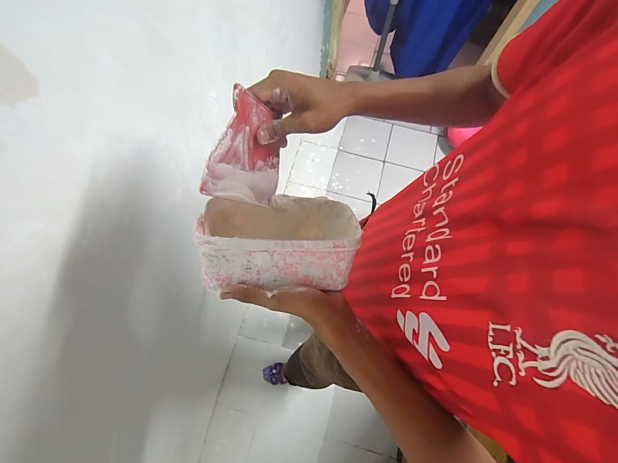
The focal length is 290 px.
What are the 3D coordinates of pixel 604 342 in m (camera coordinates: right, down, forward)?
(0.134, 0.050, 0.132)

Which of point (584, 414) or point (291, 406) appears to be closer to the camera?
point (584, 414)

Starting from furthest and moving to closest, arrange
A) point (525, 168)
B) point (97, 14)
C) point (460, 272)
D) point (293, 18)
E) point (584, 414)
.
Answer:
point (293, 18) > point (97, 14) > point (460, 272) > point (525, 168) > point (584, 414)

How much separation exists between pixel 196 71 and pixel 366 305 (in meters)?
1.66

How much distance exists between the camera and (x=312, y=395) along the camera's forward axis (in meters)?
1.38

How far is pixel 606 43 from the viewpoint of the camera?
0.18 metres

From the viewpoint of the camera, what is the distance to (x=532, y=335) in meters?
0.16

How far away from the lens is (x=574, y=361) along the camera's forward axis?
14.1 cm

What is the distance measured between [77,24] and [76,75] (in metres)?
0.28

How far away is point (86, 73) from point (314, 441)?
1944mm

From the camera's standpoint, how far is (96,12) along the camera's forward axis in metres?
1.08

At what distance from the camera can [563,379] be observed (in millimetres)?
143

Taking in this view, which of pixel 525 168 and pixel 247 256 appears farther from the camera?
pixel 247 256

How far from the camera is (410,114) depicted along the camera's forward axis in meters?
0.40

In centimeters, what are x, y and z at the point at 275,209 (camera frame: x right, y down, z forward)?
(-4.4, -2.9, 38.0)

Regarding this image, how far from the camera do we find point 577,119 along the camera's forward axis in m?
0.18

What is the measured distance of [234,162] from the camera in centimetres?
28.9

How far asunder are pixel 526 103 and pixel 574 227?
12.0cm

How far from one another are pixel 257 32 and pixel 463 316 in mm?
1747

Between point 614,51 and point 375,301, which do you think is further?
point 375,301

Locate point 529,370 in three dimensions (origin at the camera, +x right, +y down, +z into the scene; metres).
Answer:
(0.120, 0.076, 0.159)

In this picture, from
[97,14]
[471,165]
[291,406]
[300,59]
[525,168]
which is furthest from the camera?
[300,59]

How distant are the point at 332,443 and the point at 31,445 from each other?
1076 millimetres
